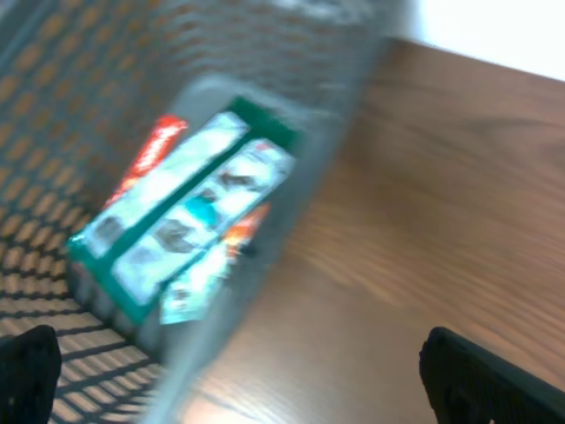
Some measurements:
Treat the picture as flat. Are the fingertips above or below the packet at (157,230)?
In the picture, the fingertips are below the packet at (157,230).

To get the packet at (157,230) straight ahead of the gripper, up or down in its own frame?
Go down.

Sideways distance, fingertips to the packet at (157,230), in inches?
Should be 3.6 in to the left.

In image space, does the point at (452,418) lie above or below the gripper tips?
The point at (452,418) appears below the gripper tips in the frame.

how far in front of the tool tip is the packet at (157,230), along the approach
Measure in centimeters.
Around 31.0 cm to go.

